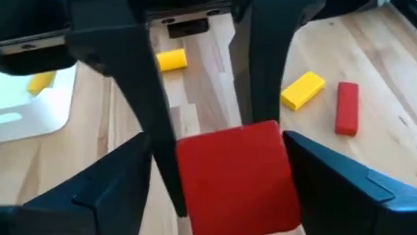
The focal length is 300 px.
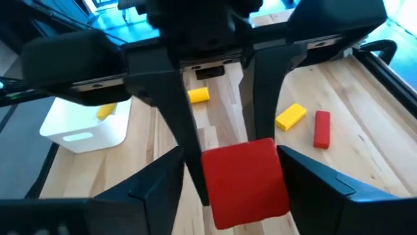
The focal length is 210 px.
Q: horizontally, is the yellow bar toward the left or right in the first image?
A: right
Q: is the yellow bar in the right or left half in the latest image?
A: right
